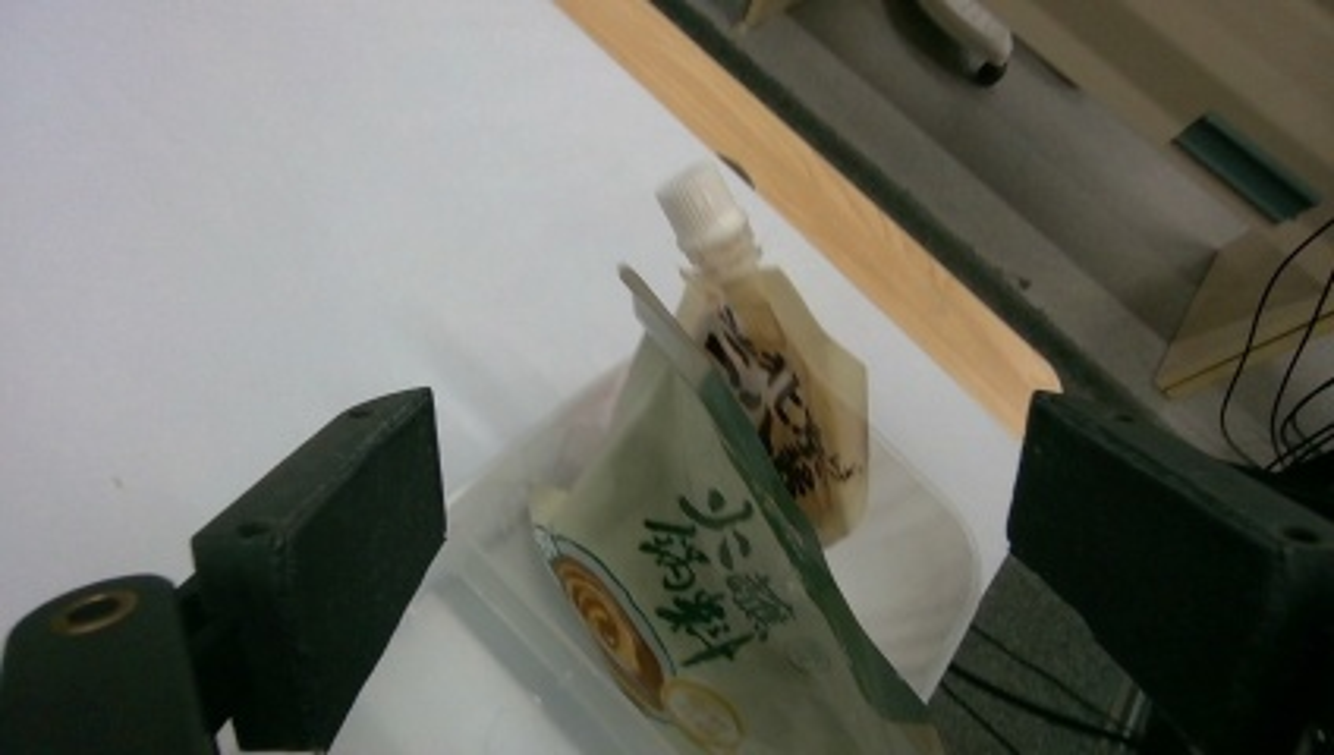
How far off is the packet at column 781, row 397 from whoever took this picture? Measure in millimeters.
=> 195 millimeters
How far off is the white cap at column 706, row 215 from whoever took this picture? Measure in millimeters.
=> 166 millimeters
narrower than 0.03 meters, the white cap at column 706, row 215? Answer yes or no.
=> yes
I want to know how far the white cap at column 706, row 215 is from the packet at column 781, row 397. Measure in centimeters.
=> 5.8 centimeters
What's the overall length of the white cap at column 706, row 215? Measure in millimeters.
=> 27 millimeters
